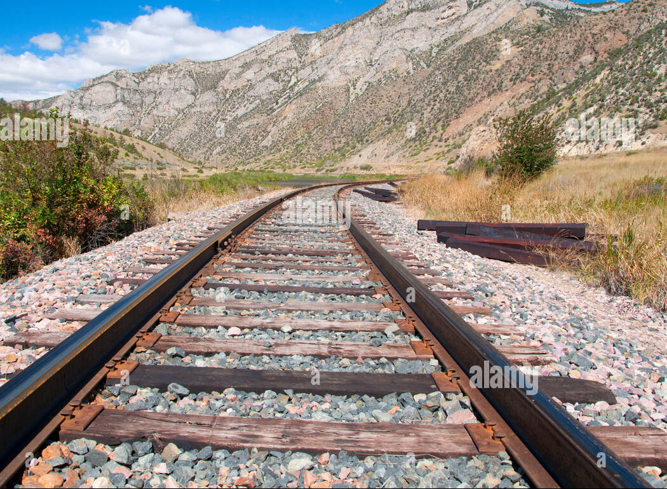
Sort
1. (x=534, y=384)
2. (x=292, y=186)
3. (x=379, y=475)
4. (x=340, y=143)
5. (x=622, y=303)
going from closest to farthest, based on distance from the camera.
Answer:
(x=379, y=475) → (x=534, y=384) → (x=622, y=303) → (x=292, y=186) → (x=340, y=143)

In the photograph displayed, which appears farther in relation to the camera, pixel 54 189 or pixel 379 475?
pixel 54 189

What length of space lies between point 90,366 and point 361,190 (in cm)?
1918

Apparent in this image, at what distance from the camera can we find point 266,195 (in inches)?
712

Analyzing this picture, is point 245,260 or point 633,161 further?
point 633,161

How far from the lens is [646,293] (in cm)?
484

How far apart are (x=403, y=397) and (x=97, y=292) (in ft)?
10.1

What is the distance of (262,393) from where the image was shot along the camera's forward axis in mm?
2459

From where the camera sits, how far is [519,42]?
63.9 m

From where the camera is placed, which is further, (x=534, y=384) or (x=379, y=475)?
(x=534, y=384)

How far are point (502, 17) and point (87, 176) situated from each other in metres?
80.4

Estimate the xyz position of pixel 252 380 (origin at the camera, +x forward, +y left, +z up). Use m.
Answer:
(2.49, 0.44, -0.74)

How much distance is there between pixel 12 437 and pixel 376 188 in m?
21.1

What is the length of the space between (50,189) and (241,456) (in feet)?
22.1

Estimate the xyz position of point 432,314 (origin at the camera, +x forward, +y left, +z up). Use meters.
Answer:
(3.41, -0.72, -0.52)

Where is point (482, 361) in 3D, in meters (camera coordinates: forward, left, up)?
(2.55, -0.81, -0.64)

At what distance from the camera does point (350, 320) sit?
11.5ft

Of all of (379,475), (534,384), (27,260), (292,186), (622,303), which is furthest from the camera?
(292,186)

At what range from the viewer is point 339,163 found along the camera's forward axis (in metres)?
67.7

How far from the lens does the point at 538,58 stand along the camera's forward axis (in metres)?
57.5

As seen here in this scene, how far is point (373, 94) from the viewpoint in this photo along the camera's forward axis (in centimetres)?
7936

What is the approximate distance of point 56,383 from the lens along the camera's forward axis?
2.18 meters

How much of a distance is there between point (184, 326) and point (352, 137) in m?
72.8
